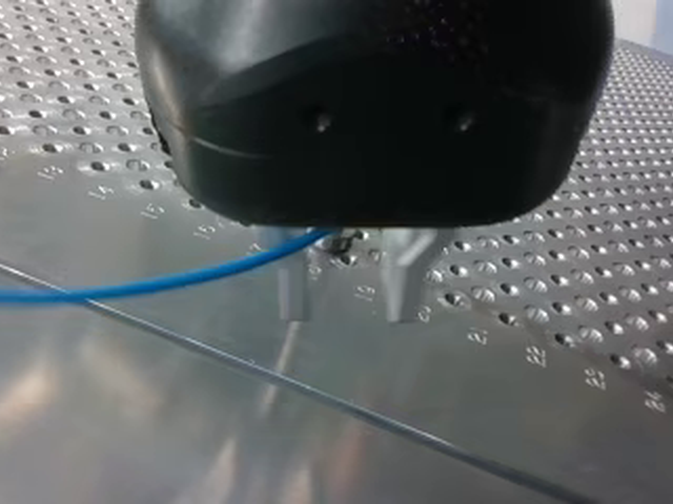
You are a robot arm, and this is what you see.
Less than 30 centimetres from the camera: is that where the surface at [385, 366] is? Yes
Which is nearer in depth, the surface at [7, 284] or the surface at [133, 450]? The surface at [133, 450]
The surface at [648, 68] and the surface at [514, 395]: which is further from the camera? The surface at [648, 68]
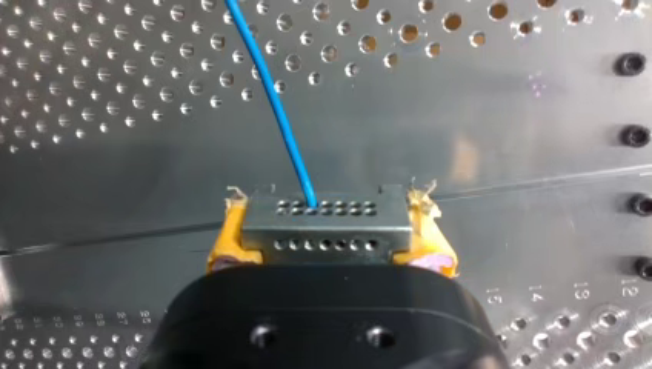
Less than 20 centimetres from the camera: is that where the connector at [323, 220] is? Yes
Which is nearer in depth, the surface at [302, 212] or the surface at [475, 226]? The surface at [302, 212]
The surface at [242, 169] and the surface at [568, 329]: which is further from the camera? The surface at [242, 169]
